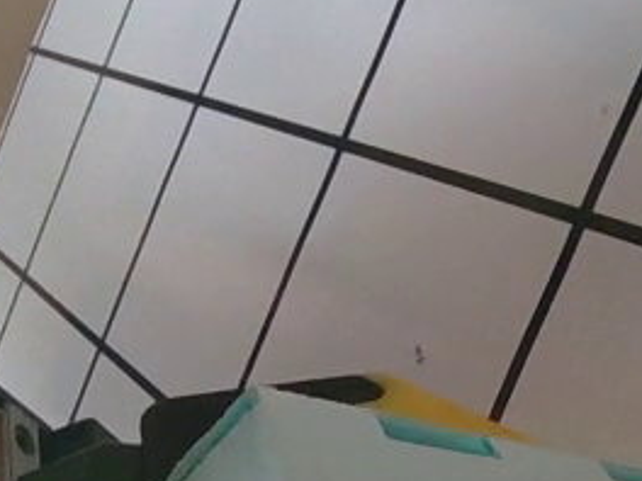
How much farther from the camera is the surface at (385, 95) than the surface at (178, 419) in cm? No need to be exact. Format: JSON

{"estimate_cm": 13}

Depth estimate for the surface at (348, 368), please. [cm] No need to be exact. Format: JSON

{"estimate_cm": 26}

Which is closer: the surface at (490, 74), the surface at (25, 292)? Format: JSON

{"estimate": "surface at (490, 74)"}

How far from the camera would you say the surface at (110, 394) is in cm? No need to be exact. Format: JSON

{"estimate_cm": 36}

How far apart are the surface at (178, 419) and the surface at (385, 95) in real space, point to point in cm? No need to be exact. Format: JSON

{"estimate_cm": 15}

